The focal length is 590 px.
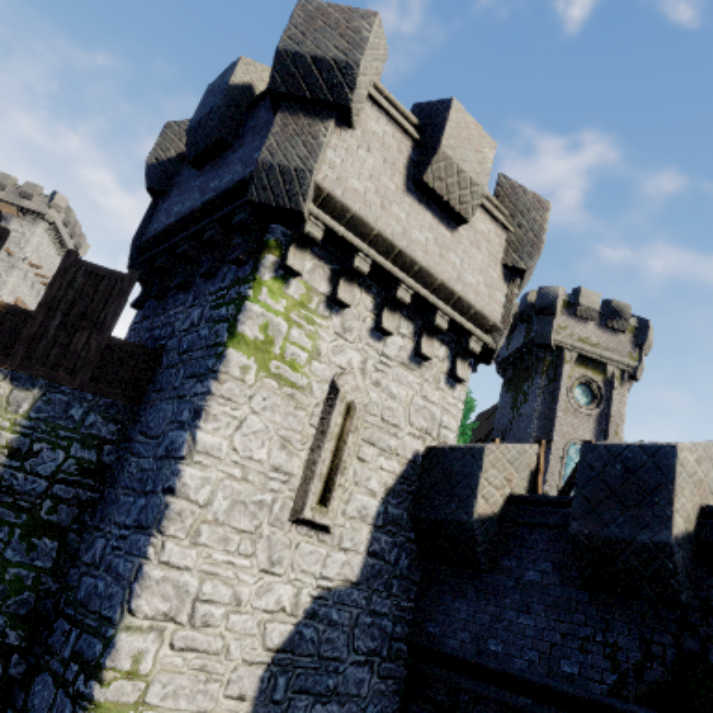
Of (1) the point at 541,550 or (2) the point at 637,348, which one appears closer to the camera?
(1) the point at 541,550

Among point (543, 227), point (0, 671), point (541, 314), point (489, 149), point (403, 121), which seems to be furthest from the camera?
point (541, 314)

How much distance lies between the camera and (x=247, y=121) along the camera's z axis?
10.9 m

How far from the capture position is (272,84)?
9.32 metres

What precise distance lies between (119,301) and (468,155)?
657 cm

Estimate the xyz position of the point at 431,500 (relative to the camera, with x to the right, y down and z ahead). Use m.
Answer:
(1.28, 2.36, 9.67)

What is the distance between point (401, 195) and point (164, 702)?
8.05 metres

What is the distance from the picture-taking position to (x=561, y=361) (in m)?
34.0

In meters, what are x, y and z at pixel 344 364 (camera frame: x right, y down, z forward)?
(-0.15, 0.13, 9.59)

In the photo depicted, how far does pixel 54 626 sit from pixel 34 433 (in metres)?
2.83

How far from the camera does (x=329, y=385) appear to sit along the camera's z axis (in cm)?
935

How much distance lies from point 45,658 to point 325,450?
450 cm

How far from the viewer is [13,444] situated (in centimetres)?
944

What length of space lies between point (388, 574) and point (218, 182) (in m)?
7.21

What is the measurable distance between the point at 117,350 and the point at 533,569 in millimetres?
7435

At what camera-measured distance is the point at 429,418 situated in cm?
1071

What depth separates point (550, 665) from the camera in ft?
25.5

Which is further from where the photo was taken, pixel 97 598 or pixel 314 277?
pixel 314 277

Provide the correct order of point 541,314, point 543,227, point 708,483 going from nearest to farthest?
point 708,483 < point 543,227 < point 541,314

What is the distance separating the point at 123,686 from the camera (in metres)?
7.03

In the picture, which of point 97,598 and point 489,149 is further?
point 489,149

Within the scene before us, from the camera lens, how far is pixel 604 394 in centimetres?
3386

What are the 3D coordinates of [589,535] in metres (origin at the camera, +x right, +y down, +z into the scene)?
(3.03, 2.31, 7.39)
